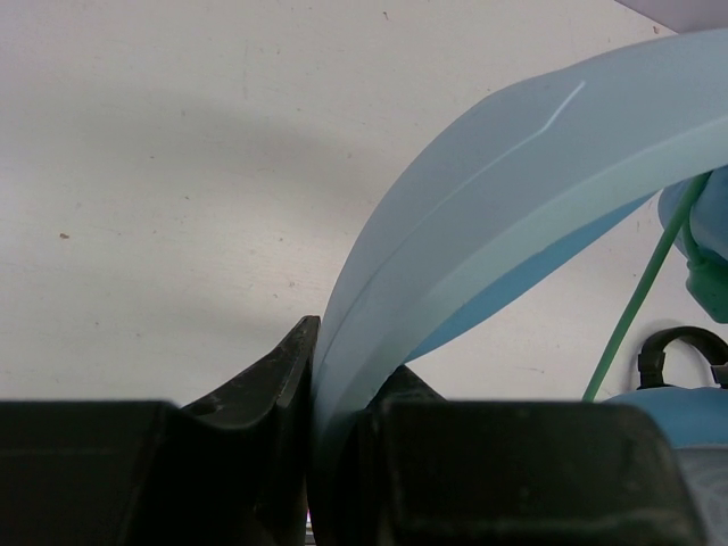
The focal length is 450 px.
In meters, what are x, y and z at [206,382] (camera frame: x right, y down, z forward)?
(-0.135, 0.095, 0.403)

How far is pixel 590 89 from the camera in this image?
71 millimetres

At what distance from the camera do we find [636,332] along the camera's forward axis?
1.911ft

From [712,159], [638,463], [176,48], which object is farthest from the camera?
[176,48]

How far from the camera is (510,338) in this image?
51.7 centimetres

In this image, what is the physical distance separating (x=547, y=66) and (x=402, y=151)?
0.258m

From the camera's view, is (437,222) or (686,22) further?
(686,22)

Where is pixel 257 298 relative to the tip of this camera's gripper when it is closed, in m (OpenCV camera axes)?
(-0.088, 0.003, 0.277)

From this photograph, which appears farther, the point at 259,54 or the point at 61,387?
the point at 259,54

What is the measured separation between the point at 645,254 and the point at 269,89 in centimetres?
53.2

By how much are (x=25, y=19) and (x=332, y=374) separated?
0.479 m

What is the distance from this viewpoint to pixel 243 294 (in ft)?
1.388

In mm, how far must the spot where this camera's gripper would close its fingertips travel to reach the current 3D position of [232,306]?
290

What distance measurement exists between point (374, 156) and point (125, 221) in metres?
0.256

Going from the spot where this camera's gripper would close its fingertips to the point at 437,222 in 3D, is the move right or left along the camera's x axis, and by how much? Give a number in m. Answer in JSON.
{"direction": "right", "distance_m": 0.019}

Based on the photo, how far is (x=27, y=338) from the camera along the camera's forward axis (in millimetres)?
362

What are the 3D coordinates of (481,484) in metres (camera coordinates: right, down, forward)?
(0.009, 0.014, 0.030)

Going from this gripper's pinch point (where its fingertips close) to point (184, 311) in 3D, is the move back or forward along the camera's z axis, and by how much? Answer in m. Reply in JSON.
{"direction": "forward", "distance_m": 0.254}

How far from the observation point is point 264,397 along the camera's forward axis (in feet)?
0.267

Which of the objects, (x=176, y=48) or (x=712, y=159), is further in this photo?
(x=176, y=48)

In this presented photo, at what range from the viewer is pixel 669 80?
0.065 m

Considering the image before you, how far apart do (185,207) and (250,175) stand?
0.069 meters

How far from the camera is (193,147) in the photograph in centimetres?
42.2

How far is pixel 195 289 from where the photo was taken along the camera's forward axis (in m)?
0.409

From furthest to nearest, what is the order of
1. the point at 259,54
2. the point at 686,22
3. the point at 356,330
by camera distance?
the point at 686,22, the point at 259,54, the point at 356,330

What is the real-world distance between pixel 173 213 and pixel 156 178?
0.117 feet

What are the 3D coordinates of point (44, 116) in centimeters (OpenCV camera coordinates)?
(-26.9, -13.9, 38.3)
